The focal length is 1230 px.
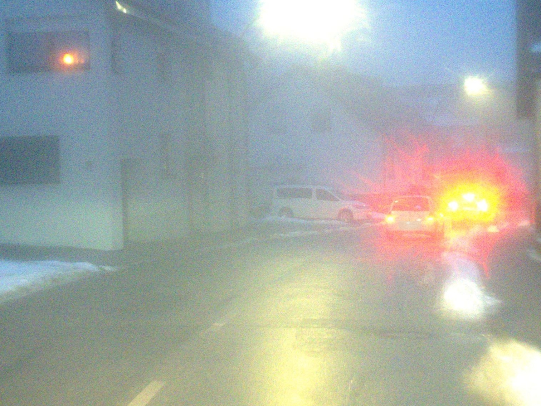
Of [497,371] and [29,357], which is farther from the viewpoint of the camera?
[29,357]

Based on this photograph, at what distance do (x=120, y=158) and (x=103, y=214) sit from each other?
136 centimetres

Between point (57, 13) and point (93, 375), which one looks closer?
point (93, 375)

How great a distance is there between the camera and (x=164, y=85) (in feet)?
108

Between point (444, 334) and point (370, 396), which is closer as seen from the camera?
point (370, 396)

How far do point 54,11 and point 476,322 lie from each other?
17.2 meters

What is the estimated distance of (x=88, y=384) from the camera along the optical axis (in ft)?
30.2

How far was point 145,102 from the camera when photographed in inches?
1216

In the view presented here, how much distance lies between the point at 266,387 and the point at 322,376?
0.88 meters

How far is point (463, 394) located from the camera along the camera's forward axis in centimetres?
932

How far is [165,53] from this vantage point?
108 ft

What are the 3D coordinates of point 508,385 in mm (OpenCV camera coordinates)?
(1705, 1294, 8752)

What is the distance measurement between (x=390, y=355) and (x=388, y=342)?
1047mm

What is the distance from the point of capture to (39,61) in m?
32.2

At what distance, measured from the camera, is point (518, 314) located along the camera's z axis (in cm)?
1433

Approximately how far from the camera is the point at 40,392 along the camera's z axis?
349 inches

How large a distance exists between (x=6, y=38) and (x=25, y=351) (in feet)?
61.3

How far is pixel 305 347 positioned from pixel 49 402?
11.8ft

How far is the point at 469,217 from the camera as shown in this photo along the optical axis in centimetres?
5300

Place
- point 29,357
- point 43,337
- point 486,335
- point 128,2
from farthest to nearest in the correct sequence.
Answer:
point 128,2 > point 486,335 > point 43,337 > point 29,357

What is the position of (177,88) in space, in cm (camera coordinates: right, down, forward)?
(-260, -318, 3428)

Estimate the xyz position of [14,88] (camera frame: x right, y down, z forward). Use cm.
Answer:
(-598, -266, 2876)

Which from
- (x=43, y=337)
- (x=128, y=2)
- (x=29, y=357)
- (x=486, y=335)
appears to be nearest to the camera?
(x=29, y=357)
